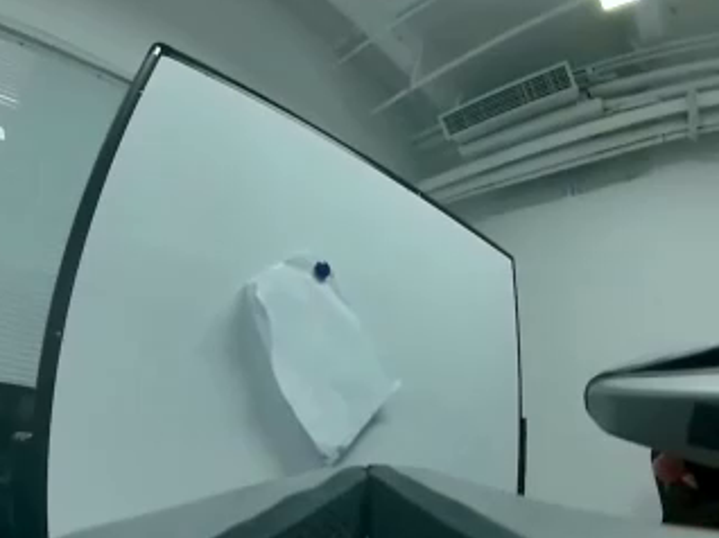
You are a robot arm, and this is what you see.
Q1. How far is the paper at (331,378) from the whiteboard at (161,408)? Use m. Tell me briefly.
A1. Straight-line distance, the paper at (331,378) to the whiteboard at (161,408): 0.246m.

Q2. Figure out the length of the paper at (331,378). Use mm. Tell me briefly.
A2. Lengthwise, the paper at (331,378) comes in at around 297mm.

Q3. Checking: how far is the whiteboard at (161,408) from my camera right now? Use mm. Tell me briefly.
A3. The whiteboard at (161,408) sits 363mm from the camera.

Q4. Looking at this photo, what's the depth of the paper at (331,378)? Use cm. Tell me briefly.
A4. The paper at (331,378) appears at a camera distance of 51.8cm.

